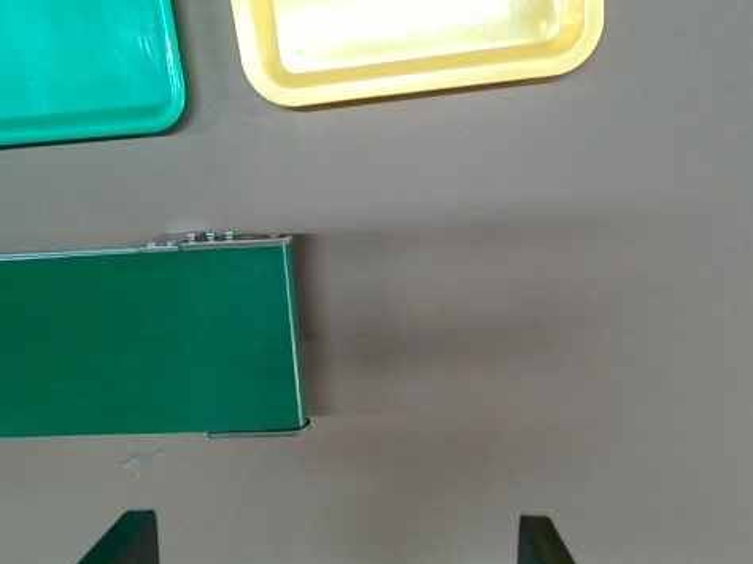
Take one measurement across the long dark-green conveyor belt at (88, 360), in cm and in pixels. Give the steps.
Physical size ~ 14.9 cm
Edge pixels: (86, 252), (90, 435)
Apparent size = sqrt((90 - 86)**2 + (435 - 252)**2) = 183 px
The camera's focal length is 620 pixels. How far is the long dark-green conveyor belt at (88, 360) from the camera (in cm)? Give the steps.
Distance from the camera = focal length * physical size / apparent size = 620 * 14.9 / 183 = 50.5 cm
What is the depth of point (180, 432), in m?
0.493
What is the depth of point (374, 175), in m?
0.501
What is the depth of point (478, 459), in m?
0.572
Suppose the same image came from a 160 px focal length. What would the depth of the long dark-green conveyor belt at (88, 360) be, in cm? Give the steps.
Distance from the camera = focal length * physical size / apparent size = 160 * 14.9 / 183 = 13.0 cm
